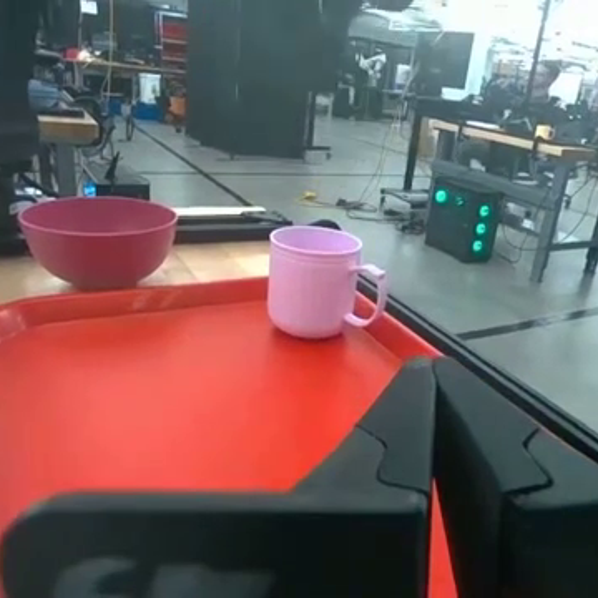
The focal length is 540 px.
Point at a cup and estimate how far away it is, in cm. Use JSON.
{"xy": [316, 279], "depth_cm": 49.5}
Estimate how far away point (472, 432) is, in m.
0.072
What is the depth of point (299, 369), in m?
0.470
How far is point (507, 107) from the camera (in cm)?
412.0
